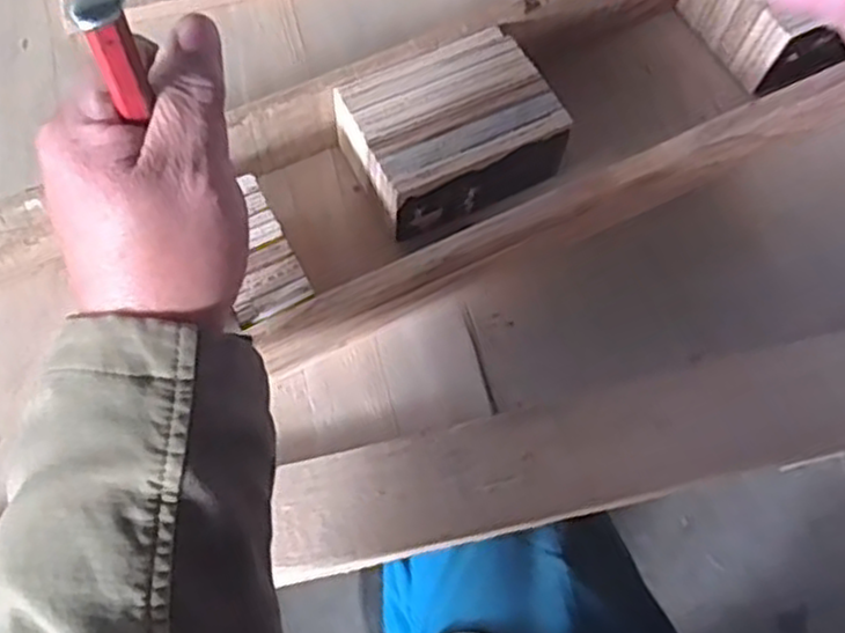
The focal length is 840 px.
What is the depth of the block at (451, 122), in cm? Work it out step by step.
Edges: (358, 168), (549, 85)
True span ≈ 13.3 cm
Span in pixels = √((549 - 358)² + (168 - 85)²) = 208 px
Depth = focal length · true span / span in pixels = 840 · 13.3 / 208 = 53.7 cm
